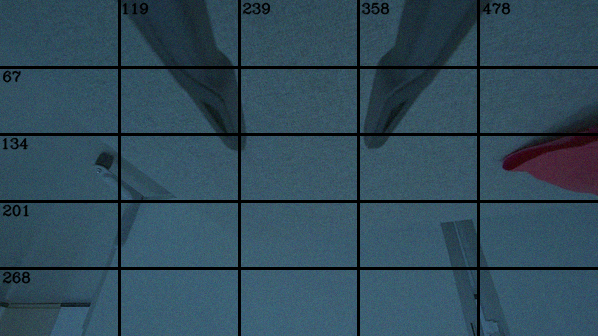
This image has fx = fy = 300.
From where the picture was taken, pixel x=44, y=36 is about 226 mm away.
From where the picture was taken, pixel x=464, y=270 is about 648 mm away.
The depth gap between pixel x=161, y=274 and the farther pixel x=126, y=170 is 187 mm.
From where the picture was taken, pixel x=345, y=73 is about 218 mm away.
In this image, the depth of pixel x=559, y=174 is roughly 244 mm.
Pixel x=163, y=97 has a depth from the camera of 256 mm.
